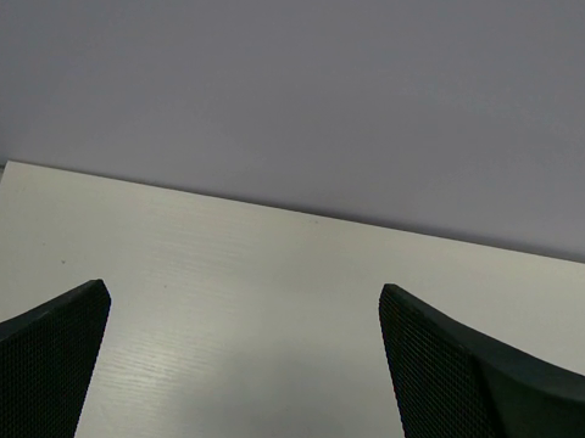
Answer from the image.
depth order the spot at x=322, y=297 vs the spot at x=477, y=152 - farther:
The spot at x=322, y=297.
farther from viewpoint the spot at x=12, y=169 vs the spot at x=216, y=139:
The spot at x=12, y=169.
the spot at x=514, y=257 range from camera:
44.3 centimeters.
the spot at x=60, y=290 camera range:
37.5 centimeters.
the spot at x=518, y=203 observed depth:
36.5 centimeters.
line length the spot at x=60, y=290 to the spot at x=477, y=152:
32.7 centimeters.
